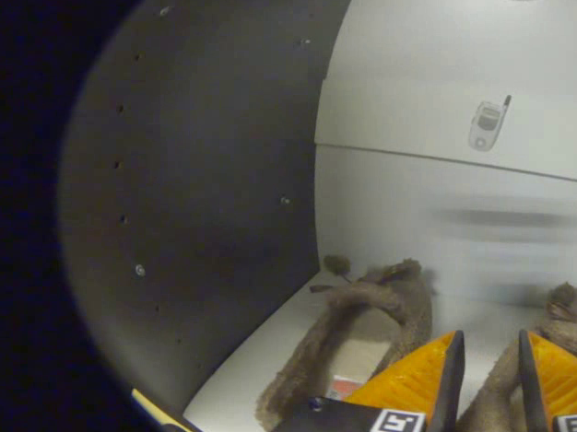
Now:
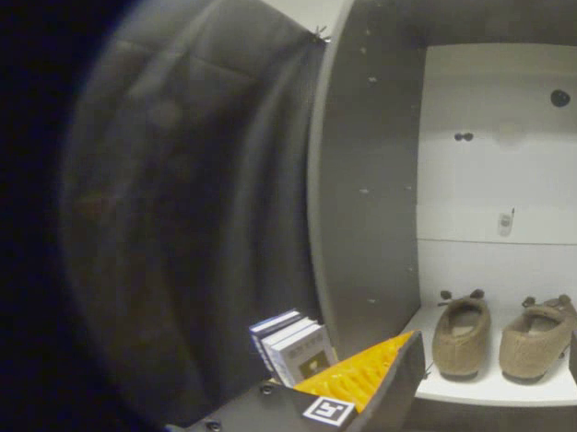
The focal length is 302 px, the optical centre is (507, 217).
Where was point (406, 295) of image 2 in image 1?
[267, 259]
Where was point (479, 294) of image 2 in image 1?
[409, 271]
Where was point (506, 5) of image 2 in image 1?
out of view
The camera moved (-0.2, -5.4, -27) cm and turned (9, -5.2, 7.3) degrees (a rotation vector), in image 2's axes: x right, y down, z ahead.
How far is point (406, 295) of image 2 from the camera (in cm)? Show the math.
Match in image 1: (267, 259)
Lens distortion: too large to triangulate
Estimated depth ≈ 46.0 cm
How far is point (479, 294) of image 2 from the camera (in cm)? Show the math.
Match in image 1: (409, 271)
Lens distortion: too large to triangulate
Estimated depth ≈ 51.7 cm
